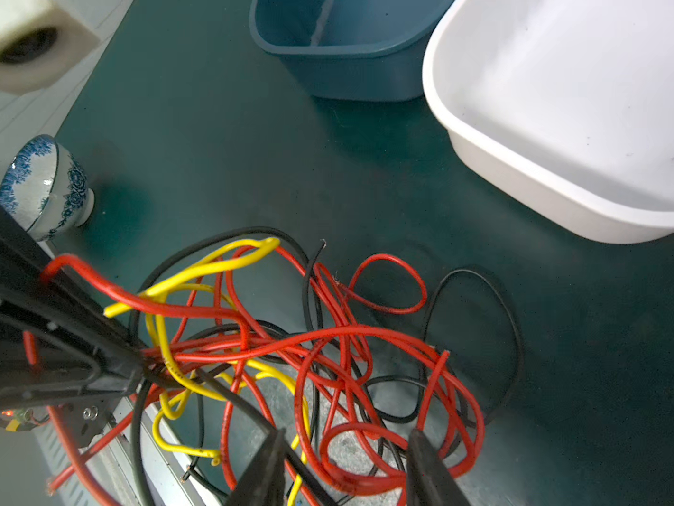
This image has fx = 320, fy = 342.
(1) Measure the sideways offset of the white tub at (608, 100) from the jaws. Use mm. No need to be exact.
Solution: 163 millimeters to the right
(2) how about the white tub, up or down from the tool axis in the gripper cam?
Solution: Up
(3) move needed by the fingertips to reach the blue-patterned bowl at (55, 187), gripper frame
Use mm. No need to be exact.
Solution: 296 millimeters to the left, 6 millimeters up, 271 millimeters forward
(4) How far does the arm still need to advance before the fingertips are even with the white tub? Use mm. No need to be exact.
Solution: 153 millimeters
